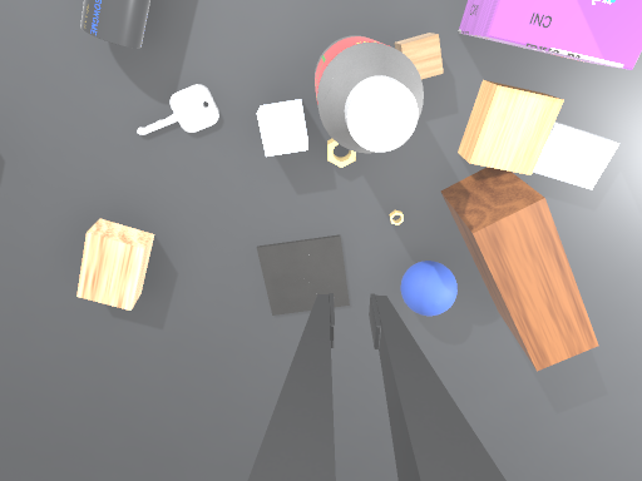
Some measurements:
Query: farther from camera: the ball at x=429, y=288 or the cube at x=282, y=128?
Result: ball
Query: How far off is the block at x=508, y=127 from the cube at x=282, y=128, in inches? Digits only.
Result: 5.7
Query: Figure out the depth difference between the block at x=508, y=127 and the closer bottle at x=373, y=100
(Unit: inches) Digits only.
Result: 4.0
